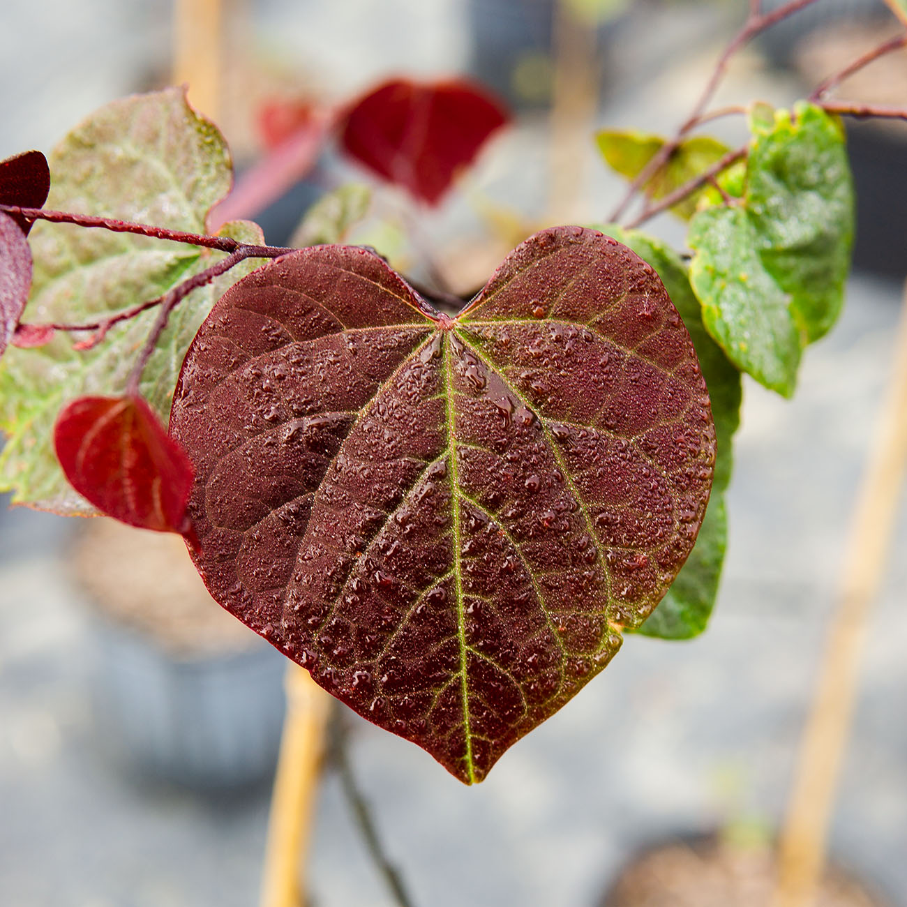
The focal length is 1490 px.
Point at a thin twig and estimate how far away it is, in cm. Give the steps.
Pixel: (171, 304)
Edges: (126, 391), (241, 248)
Span in pixels = √((241 − 126)² + (391 − 248)²) = 184 px
Physical span ≈ 3.0 cm
Depth = focal length × physical span / span in pixels = 1490 × 3.0 / 184 = 24.3 cm
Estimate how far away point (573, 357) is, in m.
0.25
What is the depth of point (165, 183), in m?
0.28
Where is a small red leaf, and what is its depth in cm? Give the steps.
Pixel: (421, 132)
Edges: (343, 144), (508, 117)
Span in pixels = √((508 − 343)² + (144 − 117)²) = 167 px
Physical span ≈ 4.8 cm
Depth = focal length × physical span / span in pixels = 1490 × 4.8 / 167 = 42.8 cm
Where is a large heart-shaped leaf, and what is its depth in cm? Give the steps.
Pixel: (447, 476)
Edges: (193, 495), (710, 462)
Span in pixels = √((710 − 193)² + (495 − 462)²) = 518 px
Physical span ≈ 8.5 cm
Depth = focal length × physical span / span in pixels = 1490 × 8.5 / 518 = 24.4 cm
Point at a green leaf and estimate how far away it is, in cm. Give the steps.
Pixel: (725, 414)
Edges: (664, 243), (700, 631)
Span in pixels = √((700 − 664)² + (631 − 243)²) = 390 px
Physical span ≈ 7.6 cm
Depth = focal length × physical span / span in pixels = 1490 × 7.6 / 390 = 29.0 cm
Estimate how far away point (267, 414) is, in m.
0.24
